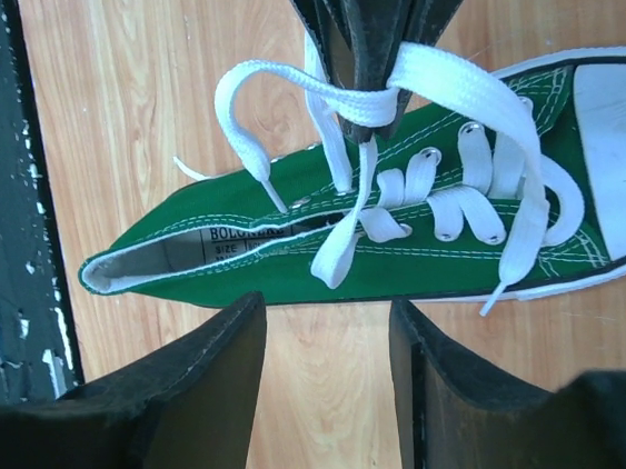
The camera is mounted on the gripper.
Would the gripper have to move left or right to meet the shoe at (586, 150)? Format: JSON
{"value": "right"}

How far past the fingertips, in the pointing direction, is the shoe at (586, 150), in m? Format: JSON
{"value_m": 0.049}

